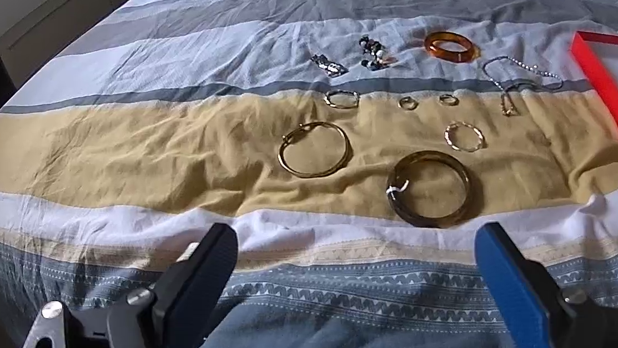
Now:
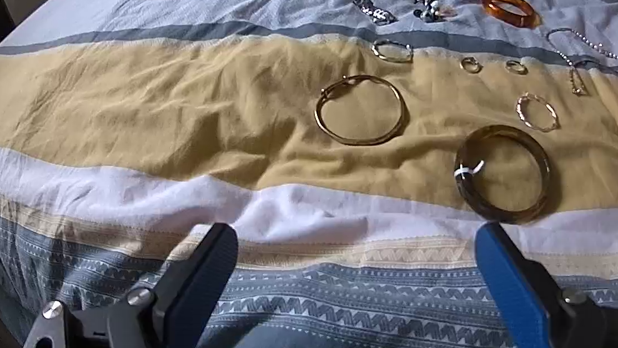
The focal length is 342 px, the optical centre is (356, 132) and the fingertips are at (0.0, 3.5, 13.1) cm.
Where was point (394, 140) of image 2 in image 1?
[340, 171]
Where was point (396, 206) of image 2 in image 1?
[338, 220]
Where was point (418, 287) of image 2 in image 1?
[350, 276]
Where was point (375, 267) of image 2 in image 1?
[320, 265]
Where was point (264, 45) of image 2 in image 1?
[237, 104]
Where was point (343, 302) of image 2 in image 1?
[292, 283]
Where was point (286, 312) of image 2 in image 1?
[254, 294]
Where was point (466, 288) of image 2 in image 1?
[385, 276]
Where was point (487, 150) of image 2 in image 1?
[414, 172]
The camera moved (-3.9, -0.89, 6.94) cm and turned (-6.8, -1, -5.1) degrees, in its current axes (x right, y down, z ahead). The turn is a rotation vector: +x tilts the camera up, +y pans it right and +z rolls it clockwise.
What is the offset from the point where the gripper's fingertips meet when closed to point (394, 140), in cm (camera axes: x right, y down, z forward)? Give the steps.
Match in image 1: (340, 171)
Lens distortion: small
Without the rotation = (340, 171) rotated by (6.8, 1, 5.1) degrees = (344, 129)
Disparity in x = 344 - 394 = -50 px
Pixels from centre = 344 - 356 = -12 px
Depth = (focal length × move right - pixels from centre × move ahead) / disparity = (342 × (-3.9) - (-12) × 6.94) / (-50) = (-1333.8 - (-83.28)) / (-50) = -1250.52 / (-50) = 25.0 cm
Right of the camera = (x - centre x) × depth / focal length = (394 - 356) × 25.0 / 342 = 2.8 cm
Down from the camera = (y - centre y) × depth / focal length = (140 - 132) × 25.0 / 342 = 0.6 cm
From the fingertips = (right, down, depth) - fingertips = (2.8, 0.6, 25.0) - (0.0, 3.5, 13.1) = (2.8, -2.9, 11.9) cm
Is that point where the fingertips would close? no
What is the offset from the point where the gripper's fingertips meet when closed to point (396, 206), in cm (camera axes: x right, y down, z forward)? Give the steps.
Match in image 1: (338, 220)
Lens distortion: small
Without the rotation = (338, 220) rotated by (6.8, 1, 5.1) degrees = (339, 176)
Disparity in x = 339 - 396 = -57 px
Pixels from centre = 339 - 356 = -17 px
Depth = (focal length × move right - pixels from centre × move ahead) / disparity = (342 × (-3.9) - (-17) × 6.94) / (-57) = (-1333.8 - (-117.98)) / (-57) = -1215.82 / (-57) = 21.3 cm
Right of the camera = (x - centre x) × depth / focal length = (396 - 356) × 21.3 / 342 = 2.5 cm
Down from the camera = (y - centre y) × depth / focal length = (206 - 132) × 21.3 / 342 = 4.6 cm
From the fingertips = (right, down, depth) - fingertips = (2.5, 4.6, 21.3) - (0.0, 3.5, 13.1) = (2.5, 1.1, 8.2) cm
Is that point where the fingertips would close? no
